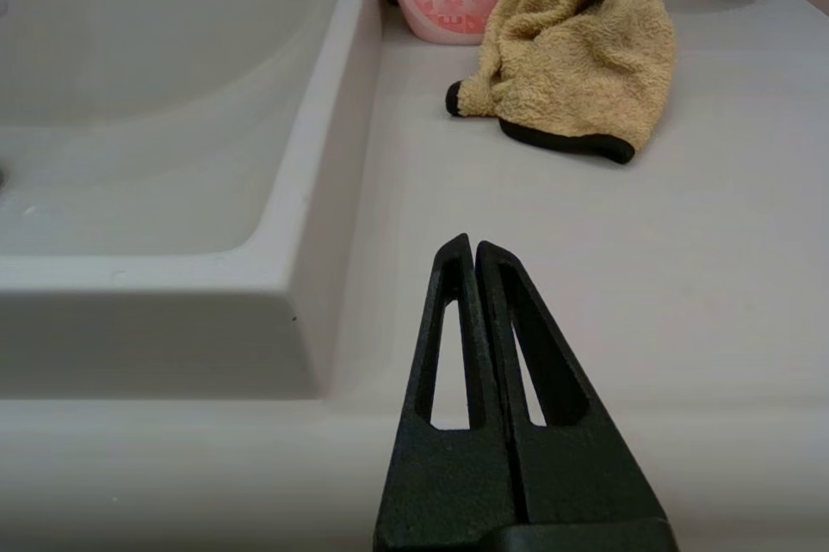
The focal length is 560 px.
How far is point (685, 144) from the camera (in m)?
0.316
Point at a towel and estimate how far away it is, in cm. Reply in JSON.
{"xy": [572, 76], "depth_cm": 32.0}
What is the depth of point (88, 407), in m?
0.195
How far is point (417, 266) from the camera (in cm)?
24.9
